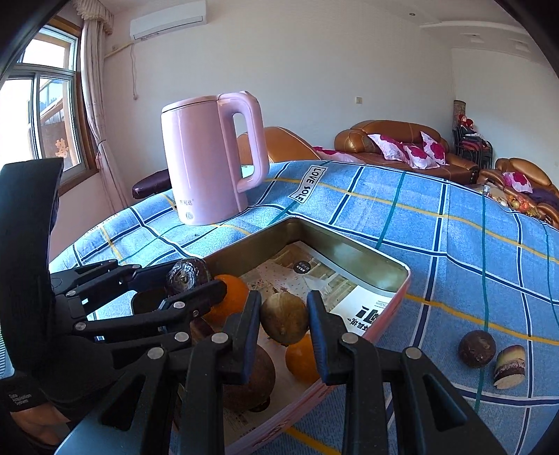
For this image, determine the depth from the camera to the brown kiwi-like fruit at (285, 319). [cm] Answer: Around 10.1 centimeters
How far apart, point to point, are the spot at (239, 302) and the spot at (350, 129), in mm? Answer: Around 2566 millimeters
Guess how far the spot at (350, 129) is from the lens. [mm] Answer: Around 2180 millimeters
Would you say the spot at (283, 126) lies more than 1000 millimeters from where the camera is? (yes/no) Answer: Yes
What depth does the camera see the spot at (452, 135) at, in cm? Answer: Around 263.3 centimeters
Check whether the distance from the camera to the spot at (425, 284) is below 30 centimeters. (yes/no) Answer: Yes
